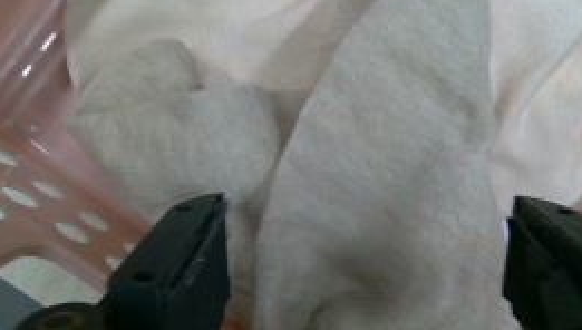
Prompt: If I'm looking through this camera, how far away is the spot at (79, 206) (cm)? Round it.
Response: In this image, the depth of the spot at (79, 206) is roughly 15 centimetres.

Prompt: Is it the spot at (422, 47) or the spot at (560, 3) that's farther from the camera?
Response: Comparing the spot at (422, 47) with the spot at (560, 3), the object at greater depth is the spot at (560, 3).

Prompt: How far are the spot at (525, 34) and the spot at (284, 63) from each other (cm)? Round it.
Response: The spot at (525, 34) and the spot at (284, 63) are 7 centimetres apart.

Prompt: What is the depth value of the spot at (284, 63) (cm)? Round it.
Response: The z-distance from the camera to the spot at (284, 63) is 16 centimetres.

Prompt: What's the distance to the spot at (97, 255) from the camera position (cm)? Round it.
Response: From the look of it, the spot at (97, 255) is 12 centimetres from the camera.

